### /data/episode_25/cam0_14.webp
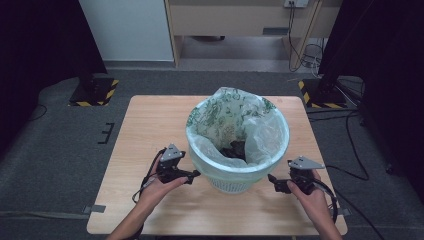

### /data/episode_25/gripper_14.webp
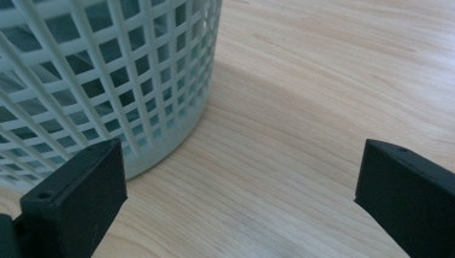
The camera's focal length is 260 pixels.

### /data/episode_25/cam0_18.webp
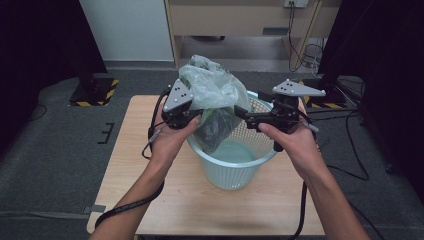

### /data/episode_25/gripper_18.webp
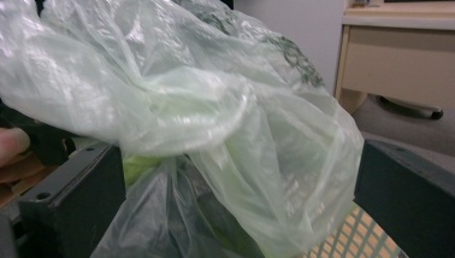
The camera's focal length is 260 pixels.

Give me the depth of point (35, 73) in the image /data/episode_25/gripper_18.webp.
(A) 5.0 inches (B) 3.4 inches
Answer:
A
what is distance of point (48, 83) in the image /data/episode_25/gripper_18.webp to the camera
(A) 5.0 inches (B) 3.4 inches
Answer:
A
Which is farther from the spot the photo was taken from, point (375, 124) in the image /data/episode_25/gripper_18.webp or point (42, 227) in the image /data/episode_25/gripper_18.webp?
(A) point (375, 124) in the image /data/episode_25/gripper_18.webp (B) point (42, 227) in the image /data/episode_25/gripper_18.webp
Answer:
A
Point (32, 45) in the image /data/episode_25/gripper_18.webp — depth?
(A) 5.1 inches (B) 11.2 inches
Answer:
A
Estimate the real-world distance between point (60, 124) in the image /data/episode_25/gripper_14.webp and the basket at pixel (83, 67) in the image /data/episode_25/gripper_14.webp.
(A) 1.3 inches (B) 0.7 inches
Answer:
A
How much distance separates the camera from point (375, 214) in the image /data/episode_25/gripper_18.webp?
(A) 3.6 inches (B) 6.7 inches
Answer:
A
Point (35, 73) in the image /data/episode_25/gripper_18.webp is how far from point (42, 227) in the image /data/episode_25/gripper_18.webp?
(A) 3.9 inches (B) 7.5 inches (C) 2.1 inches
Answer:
A
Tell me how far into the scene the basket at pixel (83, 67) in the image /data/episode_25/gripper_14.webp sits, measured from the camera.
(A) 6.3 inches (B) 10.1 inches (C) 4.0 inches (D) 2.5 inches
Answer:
C
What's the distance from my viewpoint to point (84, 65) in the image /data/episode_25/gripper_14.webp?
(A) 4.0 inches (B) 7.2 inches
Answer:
A
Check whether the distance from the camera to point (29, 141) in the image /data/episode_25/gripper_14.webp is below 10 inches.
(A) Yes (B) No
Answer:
A
